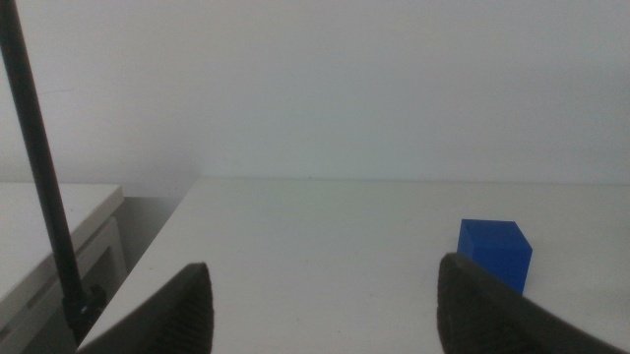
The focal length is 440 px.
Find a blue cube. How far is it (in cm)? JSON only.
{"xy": [496, 253], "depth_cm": 38.9}
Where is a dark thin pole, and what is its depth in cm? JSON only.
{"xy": [44, 197], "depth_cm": 44.8}
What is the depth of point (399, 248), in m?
0.497
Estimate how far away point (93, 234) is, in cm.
60.8
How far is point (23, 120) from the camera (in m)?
0.417
